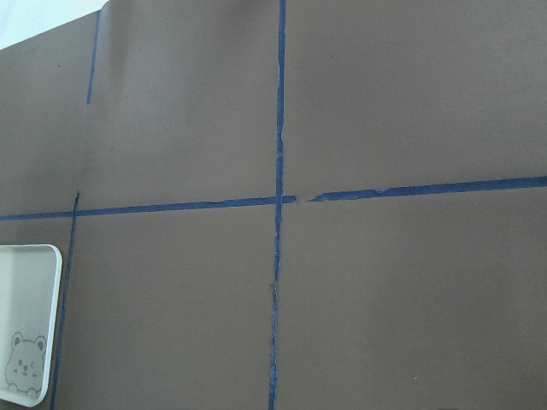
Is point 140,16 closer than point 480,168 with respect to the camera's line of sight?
No

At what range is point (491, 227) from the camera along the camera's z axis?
1.306 feet

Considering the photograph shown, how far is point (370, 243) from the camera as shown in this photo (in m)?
0.45

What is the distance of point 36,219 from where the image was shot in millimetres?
742

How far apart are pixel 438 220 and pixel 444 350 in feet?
0.43

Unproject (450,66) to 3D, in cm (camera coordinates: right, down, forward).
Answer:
(19.8, -15.5, 44.4)

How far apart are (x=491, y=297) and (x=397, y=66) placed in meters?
0.28

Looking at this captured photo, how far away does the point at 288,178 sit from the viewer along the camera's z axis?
513 millimetres

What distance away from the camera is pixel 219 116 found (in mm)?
584

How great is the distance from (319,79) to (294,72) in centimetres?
4.0

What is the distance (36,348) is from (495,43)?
2.672 feet

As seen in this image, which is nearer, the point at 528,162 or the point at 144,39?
the point at 528,162

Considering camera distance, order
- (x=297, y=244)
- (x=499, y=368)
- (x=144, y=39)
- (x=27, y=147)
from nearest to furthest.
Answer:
(x=499, y=368) < (x=297, y=244) < (x=144, y=39) < (x=27, y=147)

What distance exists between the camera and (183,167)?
0.60 meters

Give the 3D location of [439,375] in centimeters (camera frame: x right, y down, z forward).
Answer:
(16.6, 17.3, 39.6)

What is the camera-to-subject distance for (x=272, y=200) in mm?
519

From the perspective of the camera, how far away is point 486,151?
1.353 feet

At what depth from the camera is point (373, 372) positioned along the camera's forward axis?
425 millimetres

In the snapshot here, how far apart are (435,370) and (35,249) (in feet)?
2.25

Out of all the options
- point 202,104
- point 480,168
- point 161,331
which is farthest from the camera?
point 202,104

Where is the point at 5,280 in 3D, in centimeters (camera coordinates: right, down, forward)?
(-51.3, 14.7, 75.0)

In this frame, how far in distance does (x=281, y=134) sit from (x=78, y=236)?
407 mm

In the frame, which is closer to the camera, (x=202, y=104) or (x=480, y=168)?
(x=480, y=168)
